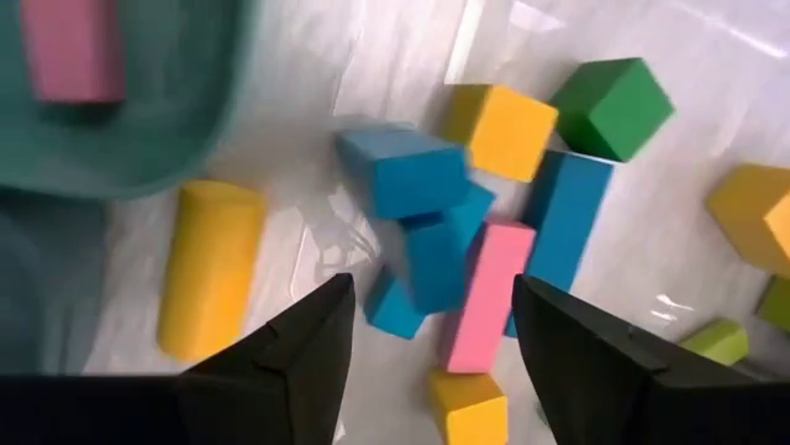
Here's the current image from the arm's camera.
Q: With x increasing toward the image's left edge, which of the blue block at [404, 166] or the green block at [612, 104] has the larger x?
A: the blue block
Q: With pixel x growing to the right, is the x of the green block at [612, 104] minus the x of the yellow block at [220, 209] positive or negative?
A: positive
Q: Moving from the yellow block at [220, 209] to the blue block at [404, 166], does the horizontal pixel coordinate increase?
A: yes
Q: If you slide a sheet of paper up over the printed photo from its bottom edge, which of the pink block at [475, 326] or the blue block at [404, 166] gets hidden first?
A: the pink block
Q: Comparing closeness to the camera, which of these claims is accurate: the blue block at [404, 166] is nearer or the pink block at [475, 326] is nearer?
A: the blue block is nearer
